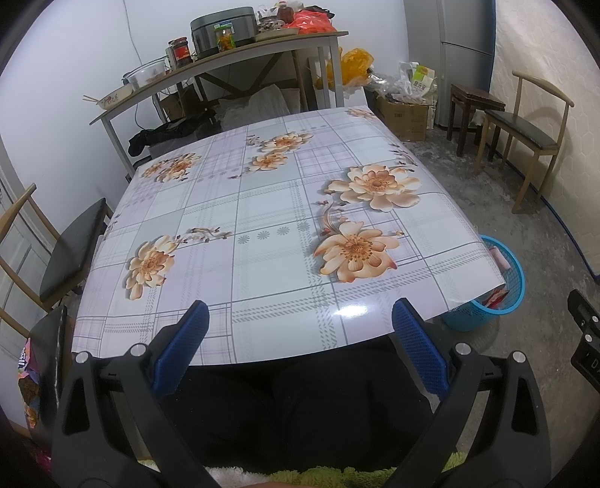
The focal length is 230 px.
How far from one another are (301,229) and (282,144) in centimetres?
26.2

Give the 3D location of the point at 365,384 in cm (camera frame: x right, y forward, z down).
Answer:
(5.4, 15.9, 12.1)

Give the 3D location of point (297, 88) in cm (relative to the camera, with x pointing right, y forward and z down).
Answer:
(-2.1, 120.2, -92.3)

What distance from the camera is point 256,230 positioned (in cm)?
28.0

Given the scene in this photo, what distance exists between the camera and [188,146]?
1.910 feet

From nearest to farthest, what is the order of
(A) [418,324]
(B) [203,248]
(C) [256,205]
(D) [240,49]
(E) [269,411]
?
(A) [418,324] < (E) [269,411] < (B) [203,248] < (C) [256,205] < (D) [240,49]

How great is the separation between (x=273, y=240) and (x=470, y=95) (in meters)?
1.44

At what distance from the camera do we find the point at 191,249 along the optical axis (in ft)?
0.91

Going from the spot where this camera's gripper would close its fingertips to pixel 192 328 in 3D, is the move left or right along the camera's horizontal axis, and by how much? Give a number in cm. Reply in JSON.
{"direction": "left", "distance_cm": 4.8}

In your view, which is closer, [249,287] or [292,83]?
[249,287]

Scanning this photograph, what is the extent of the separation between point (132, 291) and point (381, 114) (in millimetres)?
1652

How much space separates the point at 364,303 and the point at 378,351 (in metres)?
0.05

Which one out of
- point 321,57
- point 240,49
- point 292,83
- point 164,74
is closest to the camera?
point 240,49

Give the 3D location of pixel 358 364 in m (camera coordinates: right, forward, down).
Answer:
(0.050, 0.173, 0.108)

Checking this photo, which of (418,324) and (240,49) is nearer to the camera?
(418,324)

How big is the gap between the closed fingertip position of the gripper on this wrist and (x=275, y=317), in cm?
7.9

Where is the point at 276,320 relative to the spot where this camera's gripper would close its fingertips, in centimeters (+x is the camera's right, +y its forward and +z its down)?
(-2.1, 6.4, 3.8)

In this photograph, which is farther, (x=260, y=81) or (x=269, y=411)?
(x=260, y=81)

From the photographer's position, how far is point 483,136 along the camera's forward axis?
2.782ft

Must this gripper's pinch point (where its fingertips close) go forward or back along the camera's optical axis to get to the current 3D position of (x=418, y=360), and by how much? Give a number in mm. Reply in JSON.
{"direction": "back", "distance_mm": 58}

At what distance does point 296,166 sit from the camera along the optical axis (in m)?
0.37

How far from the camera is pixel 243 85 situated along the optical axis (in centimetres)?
144.4

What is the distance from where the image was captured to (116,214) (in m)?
0.40

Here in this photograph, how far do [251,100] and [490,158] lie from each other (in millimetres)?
1620

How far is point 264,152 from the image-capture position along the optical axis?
43.5 centimetres

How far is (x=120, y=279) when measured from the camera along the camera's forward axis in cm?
26.0

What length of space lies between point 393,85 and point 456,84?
470 millimetres
